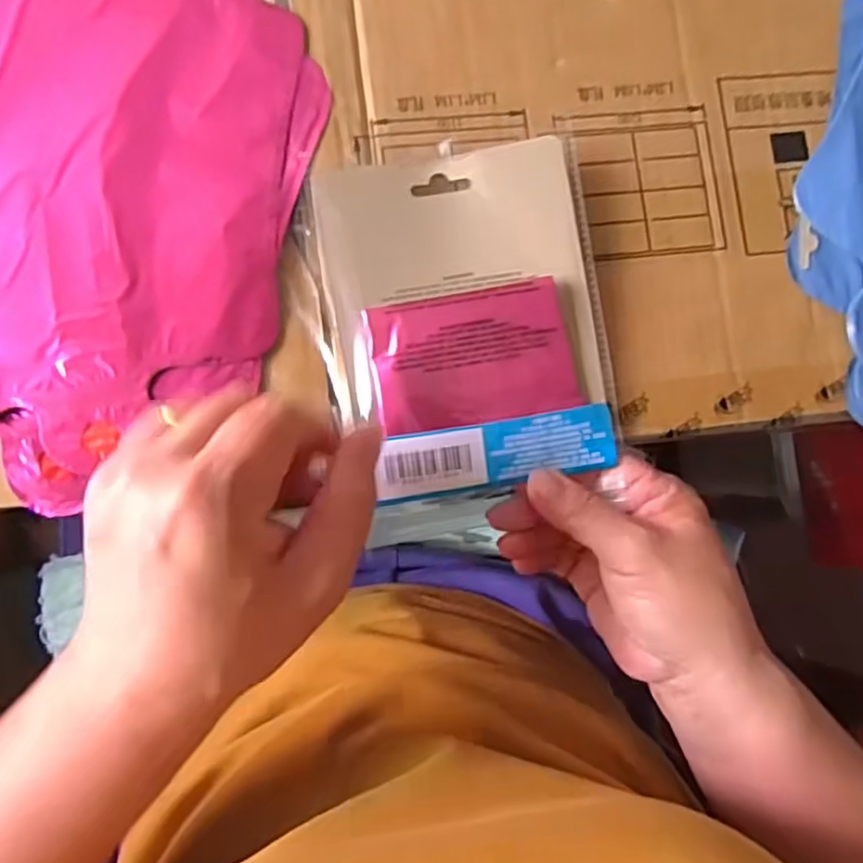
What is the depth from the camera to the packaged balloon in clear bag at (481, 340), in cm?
30.9
